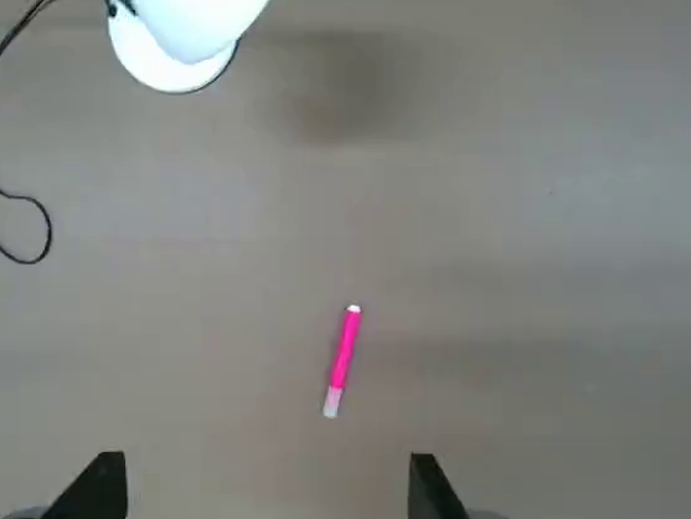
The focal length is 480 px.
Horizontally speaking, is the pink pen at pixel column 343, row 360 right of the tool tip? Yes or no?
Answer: yes
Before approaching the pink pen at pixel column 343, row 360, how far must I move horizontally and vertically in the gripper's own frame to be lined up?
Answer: 54 millimeters right, 61 millimeters down
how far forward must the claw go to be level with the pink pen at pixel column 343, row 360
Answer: 386 millimeters
